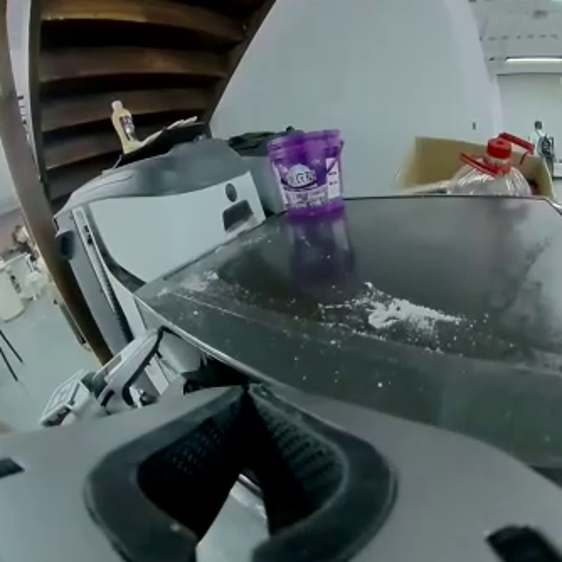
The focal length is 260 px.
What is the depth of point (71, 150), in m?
1.29
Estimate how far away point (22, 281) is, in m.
3.25
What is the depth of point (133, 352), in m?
0.27
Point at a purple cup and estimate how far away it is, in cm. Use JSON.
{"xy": [307, 174], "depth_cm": 49.9}
